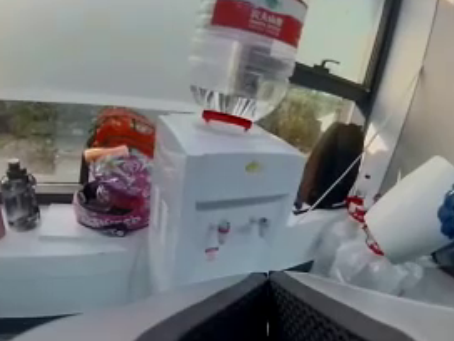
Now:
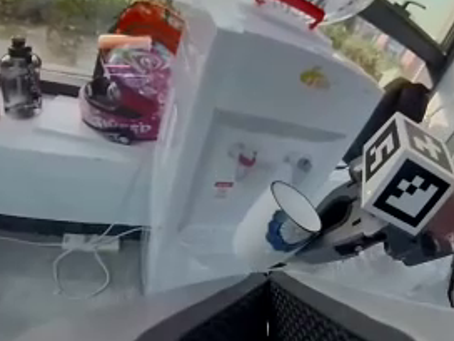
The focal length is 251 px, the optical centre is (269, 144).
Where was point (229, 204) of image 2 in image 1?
[218, 263]
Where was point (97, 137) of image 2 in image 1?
[95, 235]
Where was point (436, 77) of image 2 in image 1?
[366, 111]
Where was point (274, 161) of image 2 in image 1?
[243, 225]
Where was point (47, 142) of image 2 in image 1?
[53, 247]
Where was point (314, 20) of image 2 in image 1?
[246, 127]
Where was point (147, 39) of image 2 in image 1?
[124, 147]
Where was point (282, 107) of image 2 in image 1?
[238, 190]
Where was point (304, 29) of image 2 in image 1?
[241, 132]
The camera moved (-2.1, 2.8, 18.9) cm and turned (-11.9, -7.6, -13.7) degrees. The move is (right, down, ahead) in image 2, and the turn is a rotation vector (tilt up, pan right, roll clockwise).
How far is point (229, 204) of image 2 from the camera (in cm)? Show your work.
Match in image 1: (218, 263)
Lens distortion: too large to triangulate
Depth: about 48.7 cm
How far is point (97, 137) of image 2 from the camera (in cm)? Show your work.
Match in image 1: (95, 235)
Lens distortion: too large to triangulate
Depth: about 64.3 cm
